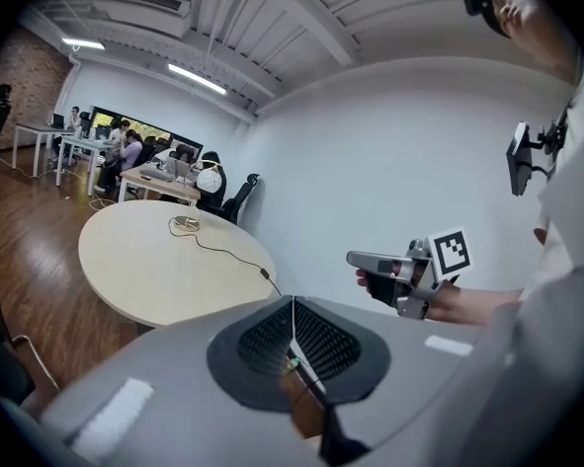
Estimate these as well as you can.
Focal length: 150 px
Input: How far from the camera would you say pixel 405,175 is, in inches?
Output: Around 28.8 inches.
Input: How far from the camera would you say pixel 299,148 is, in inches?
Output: Around 58.8 inches.
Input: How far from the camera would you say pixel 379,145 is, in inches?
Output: Around 34.0 inches.
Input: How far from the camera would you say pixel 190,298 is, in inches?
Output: Around 15.3 inches.
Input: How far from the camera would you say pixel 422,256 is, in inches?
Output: Around 7.3 inches.
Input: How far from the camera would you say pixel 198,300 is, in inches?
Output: Around 15.8 inches.
